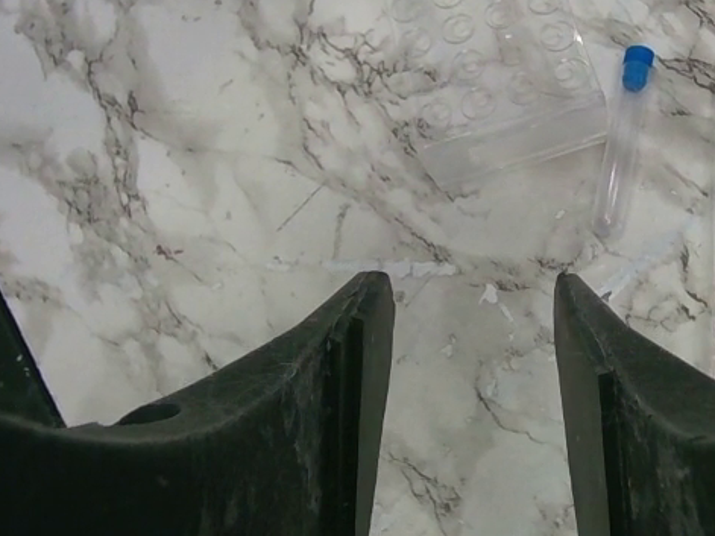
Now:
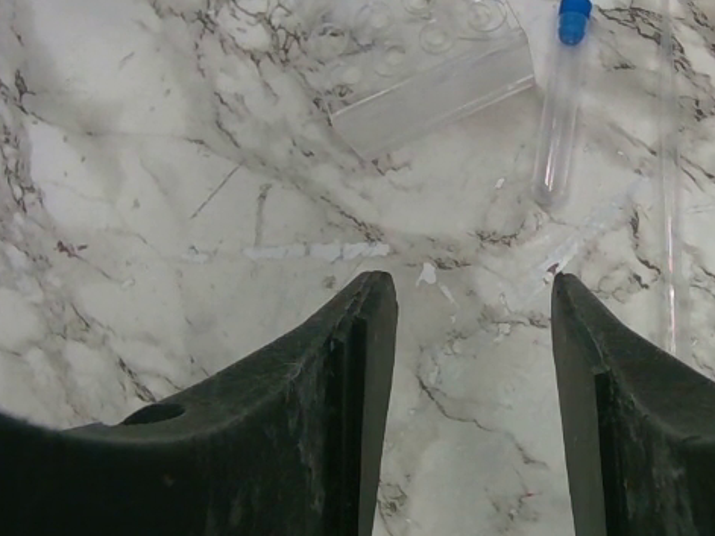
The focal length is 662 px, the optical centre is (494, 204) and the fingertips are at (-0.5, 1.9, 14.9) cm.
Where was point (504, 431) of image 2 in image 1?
[554, 445]
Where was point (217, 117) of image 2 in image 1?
[305, 141]
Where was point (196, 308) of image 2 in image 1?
[277, 313]
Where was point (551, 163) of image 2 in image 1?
[609, 198]
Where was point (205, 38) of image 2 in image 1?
[297, 69]
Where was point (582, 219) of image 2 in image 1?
[635, 252]
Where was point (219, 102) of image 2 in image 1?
[307, 127]
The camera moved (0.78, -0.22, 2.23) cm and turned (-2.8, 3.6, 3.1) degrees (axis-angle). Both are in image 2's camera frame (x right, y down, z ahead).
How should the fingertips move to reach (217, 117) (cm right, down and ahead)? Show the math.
Match in image 1: (305, 141)
Lens distortion: small
Without the rotation = (305, 141) rotated by (2.8, -3.6, -3.1) degrees = (254, 118)
Shift in x = 254 - 217 = 37 px
Pixels from centre = 254 - 494 = -240 px
Depth = (focal length * move right - pixels from centre * move ahead) / shift = (662 * 0.78 - (-240) * 2.23) / 37 = (516.36 - (-535.2)) / 37 = 1051.56 / 37 = 28.4 cm
Right of the camera = (x - centre x) * depth / focal length = (217 - 494) * 28.4 / 662 = -11.9 cm
Down from the camera = (y - centre y) * depth / focal length = (117 - 204) * 28.4 / 662 = -3.7 cm
From the fingertips = (right, down, depth) - fingertips = (-11.9, -3.7, 28.4) - (-0.5, 1.9, 14.9) = (-11.4, -5.6, 13.5) cm
Is that point where the fingertips would close? no
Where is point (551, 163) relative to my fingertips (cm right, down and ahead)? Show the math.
Match in image 1: (609, 198)
Lens distortion: small, but the point shifts too little to triangulate reliably
Depth by eye: about 25.1 cm
Right of the camera = (x - centre x) * depth / focal length = (551 - 494) * 25.1 / 662 = 2.2 cm
Down from the camera = (y - centre y) * depth / focal length = (163 - 204) * 25.1 / 662 = -1.6 cm
From the fingertips = (right, down, depth) - fingertips = (2.2, -1.6, 25.1) - (-0.5, 1.9, 14.9) = (2.7, -3.5, 10.2) cm
Is that point where the fingertips would close? no
